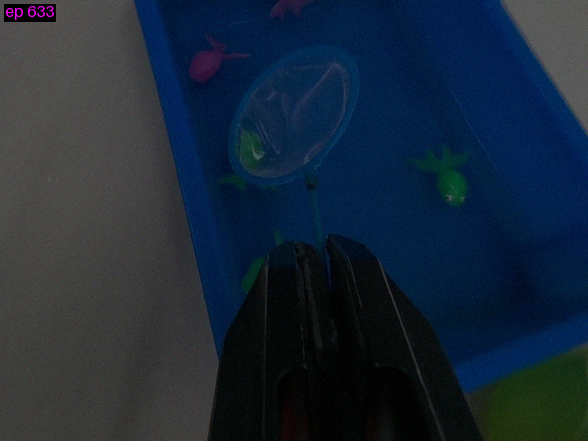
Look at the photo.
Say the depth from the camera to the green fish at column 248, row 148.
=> 6.9 inches
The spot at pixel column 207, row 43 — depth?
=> 9.1 inches
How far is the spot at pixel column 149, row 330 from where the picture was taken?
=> 7.6 inches
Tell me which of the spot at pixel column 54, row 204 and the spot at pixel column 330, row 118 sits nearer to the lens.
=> the spot at pixel column 330, row 118
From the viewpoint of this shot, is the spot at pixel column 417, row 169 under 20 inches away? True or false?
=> true
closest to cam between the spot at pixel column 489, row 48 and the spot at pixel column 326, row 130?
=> the spot at pixel column 326, row 130
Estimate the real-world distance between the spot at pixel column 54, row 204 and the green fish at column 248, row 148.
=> 4.8 inches
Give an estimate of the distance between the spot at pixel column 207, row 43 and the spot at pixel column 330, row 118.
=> 4.6 inches
